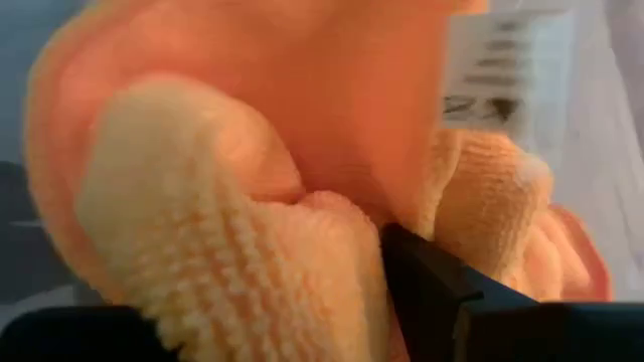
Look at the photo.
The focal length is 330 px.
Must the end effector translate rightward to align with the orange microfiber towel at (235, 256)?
no

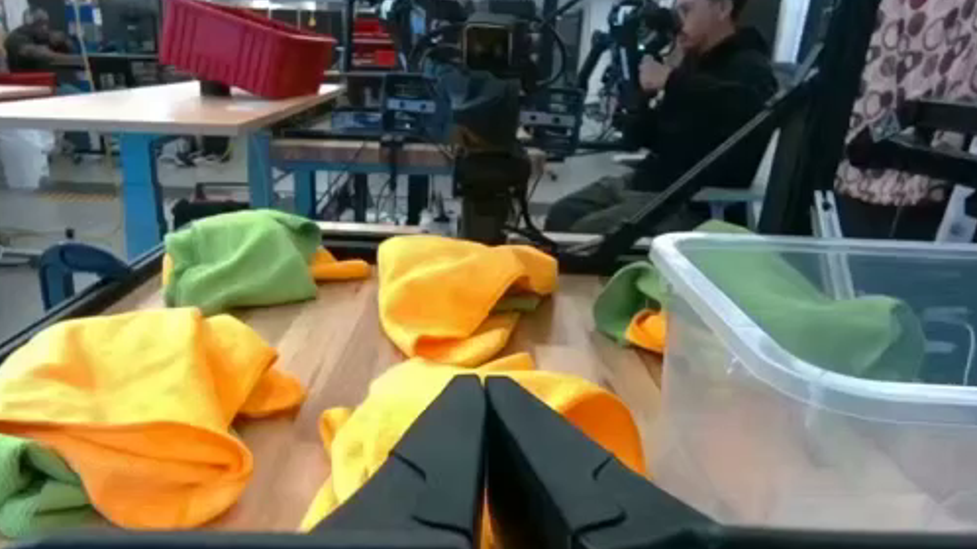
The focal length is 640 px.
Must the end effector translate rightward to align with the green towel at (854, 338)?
yes

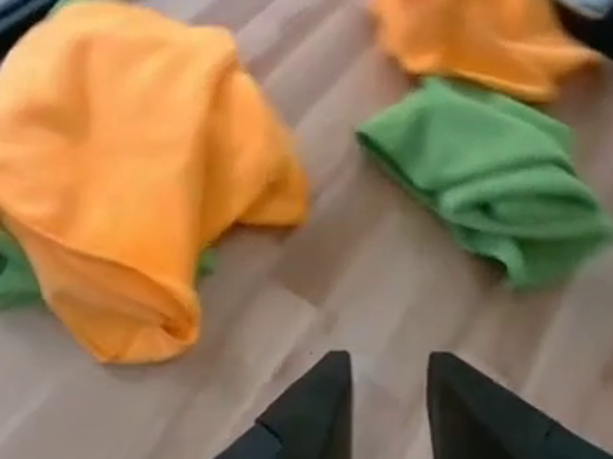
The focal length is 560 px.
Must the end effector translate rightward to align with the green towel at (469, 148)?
yes

